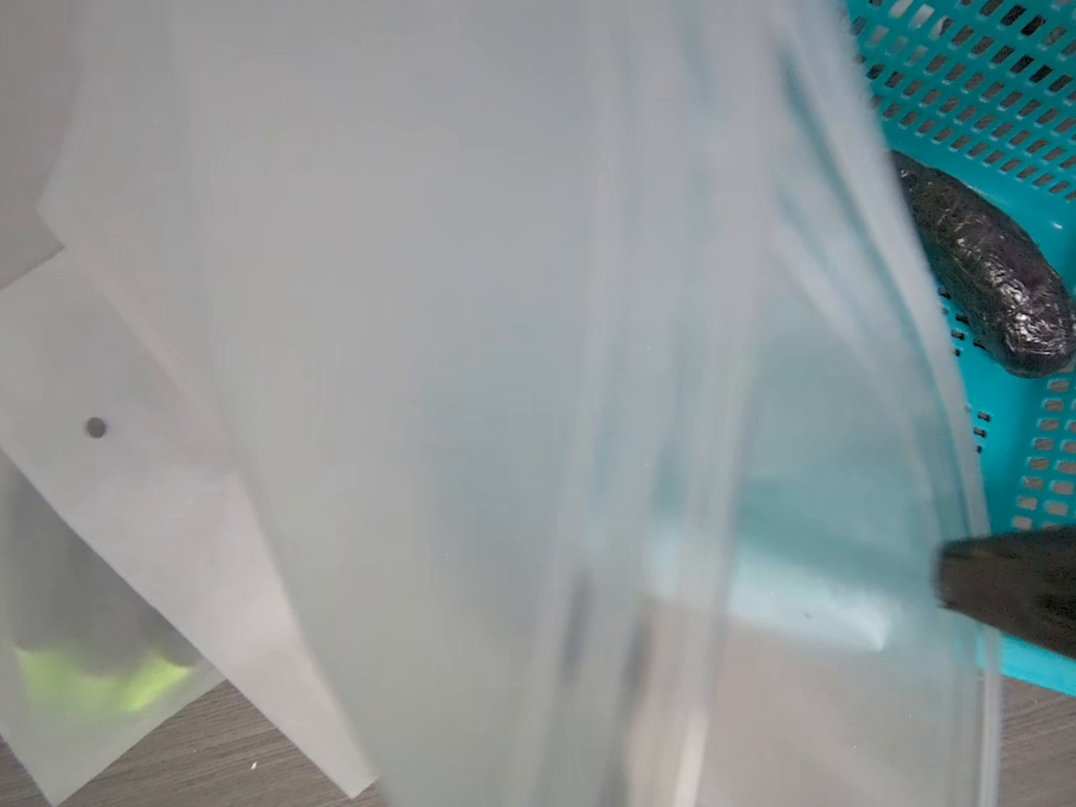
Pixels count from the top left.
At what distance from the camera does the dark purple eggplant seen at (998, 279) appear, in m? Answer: The depth is 0.258 meters.
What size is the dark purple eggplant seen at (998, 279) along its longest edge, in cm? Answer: It comes to about 12.3 centimeters.
